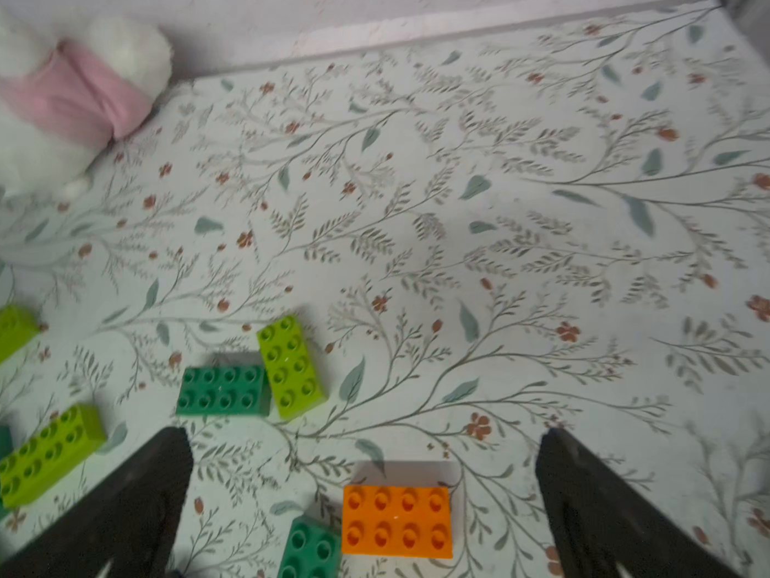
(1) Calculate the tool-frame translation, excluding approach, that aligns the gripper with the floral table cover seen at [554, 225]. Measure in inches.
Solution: 6.2 right, 1.6 down
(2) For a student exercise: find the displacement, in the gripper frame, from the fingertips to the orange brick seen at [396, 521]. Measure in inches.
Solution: 0.7 right, 6.0 down, 2.6 forward
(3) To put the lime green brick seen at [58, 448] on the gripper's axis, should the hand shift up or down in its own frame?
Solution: down
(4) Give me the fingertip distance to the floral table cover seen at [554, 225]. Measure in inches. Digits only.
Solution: 11.0
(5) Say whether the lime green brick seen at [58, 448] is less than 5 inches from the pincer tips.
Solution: no
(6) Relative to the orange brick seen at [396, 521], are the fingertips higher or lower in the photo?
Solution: higher
